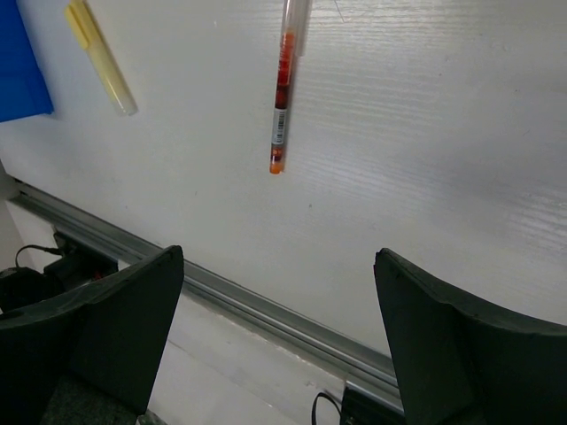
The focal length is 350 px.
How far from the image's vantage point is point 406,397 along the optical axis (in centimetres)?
10.8

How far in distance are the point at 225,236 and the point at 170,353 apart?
14.05 inches

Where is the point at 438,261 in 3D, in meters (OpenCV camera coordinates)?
(0.111, 0.039, 0.261)

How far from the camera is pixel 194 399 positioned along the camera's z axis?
665 millimetres

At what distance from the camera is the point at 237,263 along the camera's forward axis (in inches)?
15.72

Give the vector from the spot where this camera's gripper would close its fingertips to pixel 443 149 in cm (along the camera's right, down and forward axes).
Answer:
(10.4, -5.9, 7.5)

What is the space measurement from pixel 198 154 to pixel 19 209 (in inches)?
23.67

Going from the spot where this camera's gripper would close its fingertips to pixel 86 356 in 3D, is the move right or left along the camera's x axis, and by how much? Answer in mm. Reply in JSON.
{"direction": "left", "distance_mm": 42}

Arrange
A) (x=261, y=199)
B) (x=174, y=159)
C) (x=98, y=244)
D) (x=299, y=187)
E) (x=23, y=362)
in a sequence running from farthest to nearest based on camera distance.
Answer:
1. (x=98, y=244)
2. (x=174, y=159)
3. (x=261, y=199)
4. (x=299, y=187)
5. (x=23, y=362)

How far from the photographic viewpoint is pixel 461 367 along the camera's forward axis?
73 mm

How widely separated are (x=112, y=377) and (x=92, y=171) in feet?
1.57

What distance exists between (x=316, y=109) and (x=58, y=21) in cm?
33.5

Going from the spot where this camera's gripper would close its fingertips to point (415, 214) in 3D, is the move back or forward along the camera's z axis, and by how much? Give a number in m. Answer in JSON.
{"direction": "forward", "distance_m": 0.106}

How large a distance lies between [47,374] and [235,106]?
0.27 metres

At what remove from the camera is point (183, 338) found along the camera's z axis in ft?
1.83

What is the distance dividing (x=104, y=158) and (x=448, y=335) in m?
0.49

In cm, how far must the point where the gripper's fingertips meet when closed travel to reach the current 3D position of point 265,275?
24.0

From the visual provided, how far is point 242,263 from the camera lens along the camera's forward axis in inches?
15.55

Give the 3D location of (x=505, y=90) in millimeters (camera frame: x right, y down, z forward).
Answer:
(120, -67, 193)

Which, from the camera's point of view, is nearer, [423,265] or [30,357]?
[30,357]

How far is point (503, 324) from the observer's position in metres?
0.07

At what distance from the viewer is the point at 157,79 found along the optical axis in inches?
13.42

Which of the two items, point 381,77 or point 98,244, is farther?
point 98,244

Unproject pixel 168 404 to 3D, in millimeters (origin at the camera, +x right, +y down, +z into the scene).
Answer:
(-271, 429, 760)

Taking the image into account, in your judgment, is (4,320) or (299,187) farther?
(299,187)

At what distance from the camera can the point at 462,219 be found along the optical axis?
0.779 ft

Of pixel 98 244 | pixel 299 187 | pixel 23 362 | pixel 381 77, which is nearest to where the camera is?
pixel 23 362
